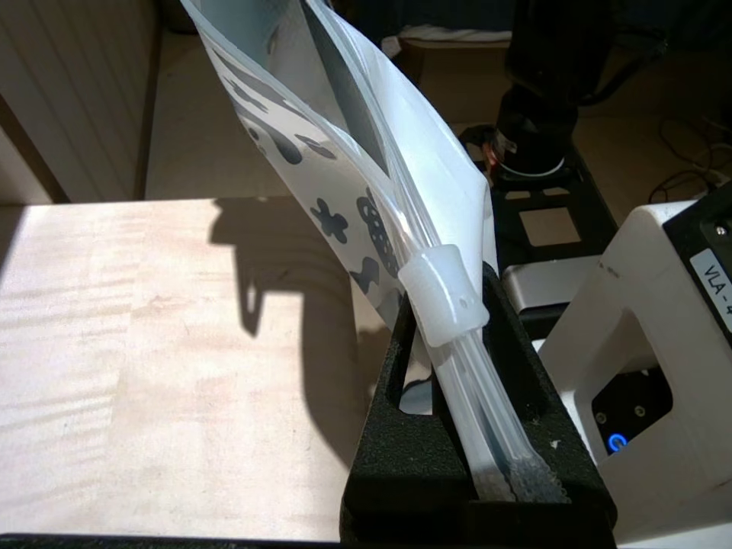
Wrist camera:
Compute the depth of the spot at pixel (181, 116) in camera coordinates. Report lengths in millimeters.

1534

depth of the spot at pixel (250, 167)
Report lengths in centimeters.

143.8

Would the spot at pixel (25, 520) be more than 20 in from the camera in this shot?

No

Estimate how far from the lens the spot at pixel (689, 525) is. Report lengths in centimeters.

31.2

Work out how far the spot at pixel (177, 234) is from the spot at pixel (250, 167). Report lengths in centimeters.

115.4

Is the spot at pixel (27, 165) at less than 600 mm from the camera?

Yes

